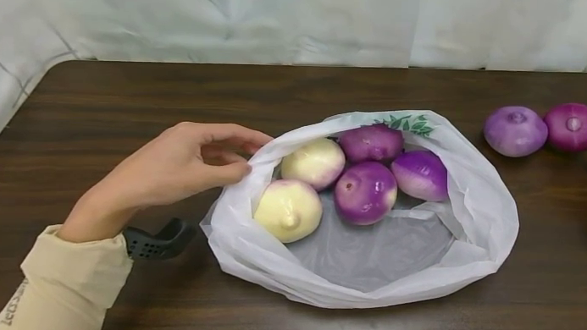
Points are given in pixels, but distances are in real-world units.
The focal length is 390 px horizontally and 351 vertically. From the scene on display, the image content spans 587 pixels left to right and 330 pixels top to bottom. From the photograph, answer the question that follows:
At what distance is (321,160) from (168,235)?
0.17m

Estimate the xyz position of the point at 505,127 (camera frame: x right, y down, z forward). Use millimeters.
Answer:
(271, -53, 464)

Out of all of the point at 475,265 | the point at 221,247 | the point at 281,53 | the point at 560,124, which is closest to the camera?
the point at 475,265

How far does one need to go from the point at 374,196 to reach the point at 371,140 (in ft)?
0.25

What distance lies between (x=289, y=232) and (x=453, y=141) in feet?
0.68

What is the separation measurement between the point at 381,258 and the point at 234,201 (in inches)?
6.84

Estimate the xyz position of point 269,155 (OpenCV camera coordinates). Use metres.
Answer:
(-0.024, -0.011, 0.427)

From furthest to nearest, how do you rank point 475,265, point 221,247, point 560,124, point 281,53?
point 281,53 > point 560,124 > point 221,247 > point 475,265

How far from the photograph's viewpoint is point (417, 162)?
1.371ft

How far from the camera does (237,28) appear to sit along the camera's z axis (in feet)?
1.92

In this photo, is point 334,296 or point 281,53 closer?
point 334,296

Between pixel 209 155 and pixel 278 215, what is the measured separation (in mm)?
98

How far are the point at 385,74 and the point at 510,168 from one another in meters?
0.25

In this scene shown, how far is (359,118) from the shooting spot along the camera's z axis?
429 mm

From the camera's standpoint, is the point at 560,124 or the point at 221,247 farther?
the point at 560,124

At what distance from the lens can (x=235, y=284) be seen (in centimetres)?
44.5

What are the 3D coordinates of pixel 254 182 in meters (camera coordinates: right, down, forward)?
(-0.037, 0.019, 0.418)

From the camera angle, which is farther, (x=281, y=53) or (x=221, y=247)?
(x=281, y=53)

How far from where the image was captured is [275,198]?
1.378 feet

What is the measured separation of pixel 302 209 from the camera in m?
0.42

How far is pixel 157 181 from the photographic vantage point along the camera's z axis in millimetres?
348

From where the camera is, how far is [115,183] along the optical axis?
34.2cm

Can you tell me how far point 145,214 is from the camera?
48.8cm
